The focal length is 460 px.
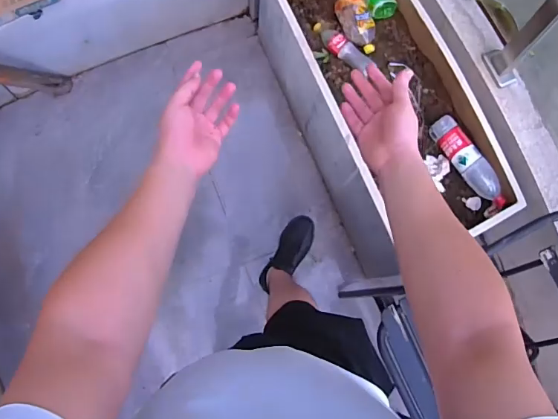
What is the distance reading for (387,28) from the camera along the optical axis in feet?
4.663

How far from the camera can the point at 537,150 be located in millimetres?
1198

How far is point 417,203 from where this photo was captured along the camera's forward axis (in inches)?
19.94

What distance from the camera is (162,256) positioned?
454mm

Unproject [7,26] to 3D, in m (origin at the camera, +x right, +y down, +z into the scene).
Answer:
(-0.903, -0.565, 1.223)

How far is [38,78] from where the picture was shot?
1517mm

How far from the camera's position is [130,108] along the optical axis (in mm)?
1637

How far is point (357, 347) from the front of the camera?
2.468 ft

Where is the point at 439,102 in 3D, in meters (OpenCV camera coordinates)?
(0.511, -0.323, 1.353)

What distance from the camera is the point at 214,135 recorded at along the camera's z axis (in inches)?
23.55

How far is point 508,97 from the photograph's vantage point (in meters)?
1.230

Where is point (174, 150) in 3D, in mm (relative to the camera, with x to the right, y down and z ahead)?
(-122, -67, 521)

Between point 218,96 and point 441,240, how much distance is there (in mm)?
350
